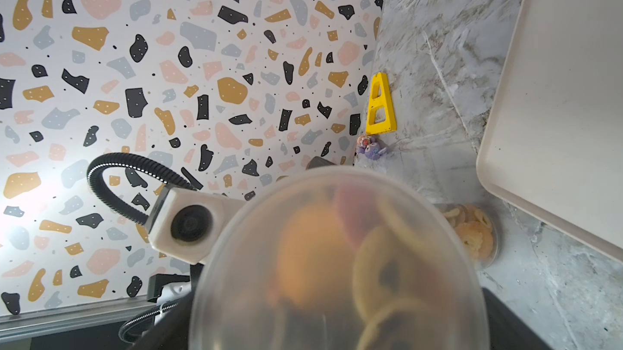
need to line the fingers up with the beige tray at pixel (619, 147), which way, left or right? right
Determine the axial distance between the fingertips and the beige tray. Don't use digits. eighteen centimetres
